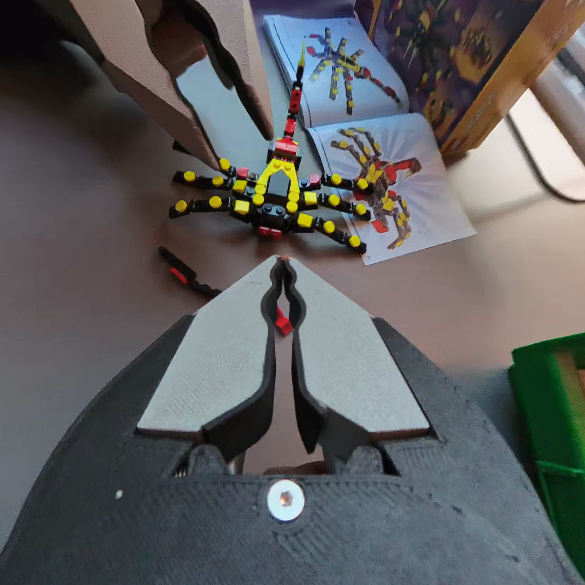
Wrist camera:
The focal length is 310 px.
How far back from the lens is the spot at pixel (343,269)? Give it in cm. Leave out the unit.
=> 22.7
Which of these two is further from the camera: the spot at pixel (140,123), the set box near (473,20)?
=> spot at pixel (140,123)
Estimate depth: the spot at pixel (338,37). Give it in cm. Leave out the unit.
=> 30.1
